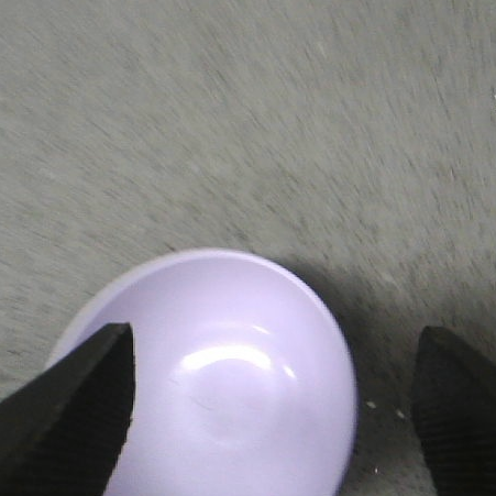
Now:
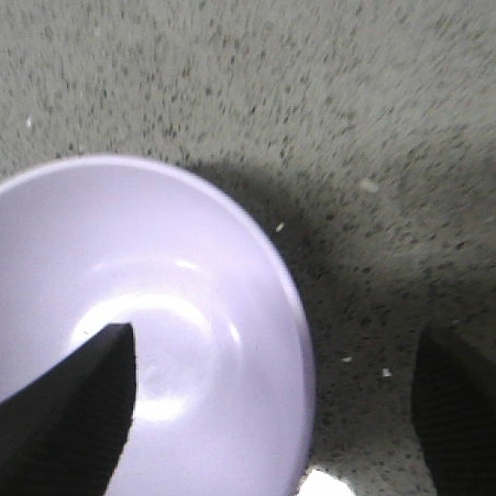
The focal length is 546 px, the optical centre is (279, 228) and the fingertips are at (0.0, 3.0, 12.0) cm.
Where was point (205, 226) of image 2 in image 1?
[276, 300]
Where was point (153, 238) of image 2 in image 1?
[237, 309]
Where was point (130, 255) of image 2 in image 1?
[219, 322]
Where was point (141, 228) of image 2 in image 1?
[229, 302]
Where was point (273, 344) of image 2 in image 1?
[323, 391]
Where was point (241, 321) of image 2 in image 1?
[299, 373]
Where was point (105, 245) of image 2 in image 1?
[201, 314]
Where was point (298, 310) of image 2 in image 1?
[347, 361]
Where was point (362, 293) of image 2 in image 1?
[384, 356]
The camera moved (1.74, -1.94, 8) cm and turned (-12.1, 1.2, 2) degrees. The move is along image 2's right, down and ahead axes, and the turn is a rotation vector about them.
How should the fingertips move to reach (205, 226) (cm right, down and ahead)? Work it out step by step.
In image 1: (276, 300)
Lens distortion: small
Without the rotation = (276, 300) rotated by (12.1, -1.2, -2) degrees = (265, 184)
Parallax in x = 265 - 205 = 60 px
Pixels from centre = 265 - 279 = -14 px
Depth = (focal length × move right - pixels from centre × move ahead) / parallax = (546 × 1.74 - (-14) × 8) / 60 = (950.04 - (-112)) / 60 = 1062.04 / 60 = 17.7 cm
Right of the camera = (x - centre x) × depth / focal length = (205 - 279) × 17.7 / 546 = -2.4 cm
Down from the camera = (y - centre y) × depth / focal length = (226 - 228) × 17.7 / 546 = -0.1 cm
Offset = (right, down, depth) - fingertips = (-2.4, -0.1, 17.7) - (0.0, 3.0, 12.0) = (-2.4, -3.1, 5.7) cm
Between the fingers? no
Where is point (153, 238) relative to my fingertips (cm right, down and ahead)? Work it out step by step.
In image 1: (237, 309)
Lens distortion: small
Without the rotation = (237, 309) rotated by (12.1, -1.2, -2) degrees = (227, 195)
Parallax in x = 227 - 153 = 74 px
Pixels from centre = 227 - 279 = -52 px
Depth = (focal length × move right - pixels from centre × move ahead) / parallax = (546 × 1.74 - (-52) × 8) / 74 = (950.04 - (-416)) / 74 = 1366.04 / 74 = 18.5 cm
Right of the camera = (x - centre x) × depth / focal length = (153 - 279) × 18.5 / 546 = -4.3 cm
Down from the camera = (y - centre y) × depth / focal length = (238 - 228) × 18.5 / 546 = 0.3 cm
Offset = (right, down, depth) - fingertips = (-4.3, 0.3, 18.5) - (0.0, 3.0, 12.0) = (-4.3, -2.7, 6.5) cm
Between the fingers? no
